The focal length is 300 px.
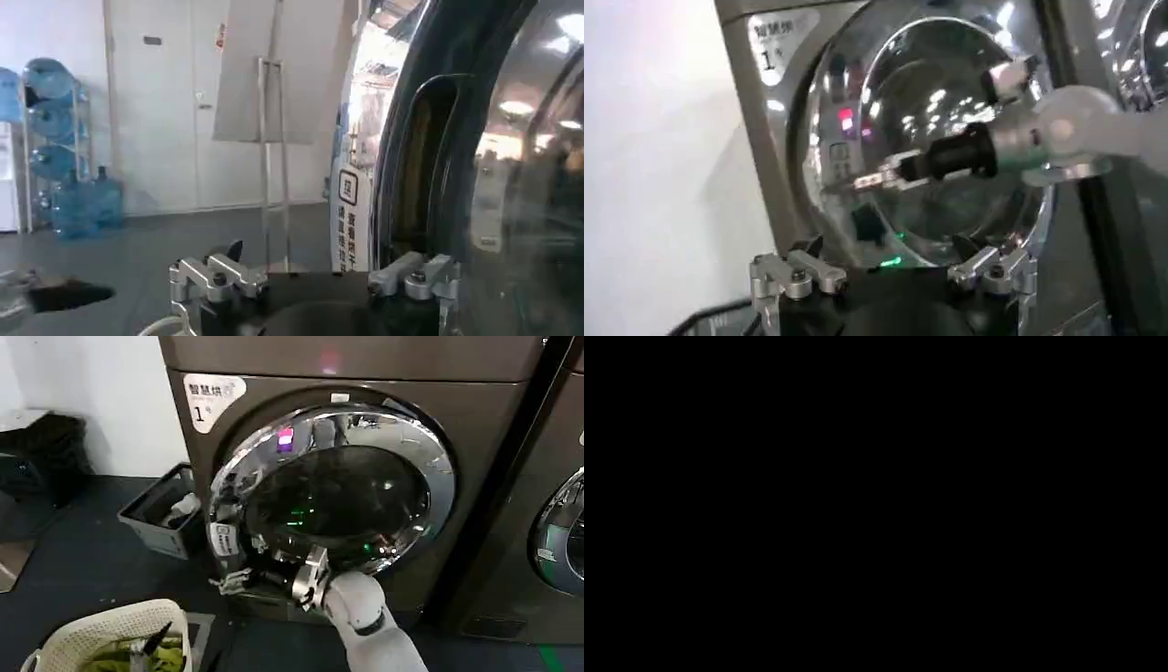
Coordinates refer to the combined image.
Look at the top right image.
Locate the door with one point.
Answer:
(949,119)

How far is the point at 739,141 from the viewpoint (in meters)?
0.941
